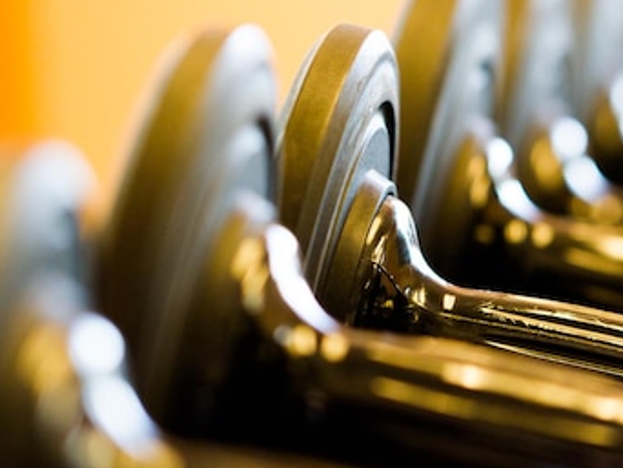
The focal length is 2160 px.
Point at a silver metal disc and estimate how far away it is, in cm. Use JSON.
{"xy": [184, 190], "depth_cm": 71.9}
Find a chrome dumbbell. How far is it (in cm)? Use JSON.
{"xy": [399, 266], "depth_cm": 85.8}
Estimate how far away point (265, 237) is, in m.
0.75
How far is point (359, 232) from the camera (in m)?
0.84
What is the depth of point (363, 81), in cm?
82.6
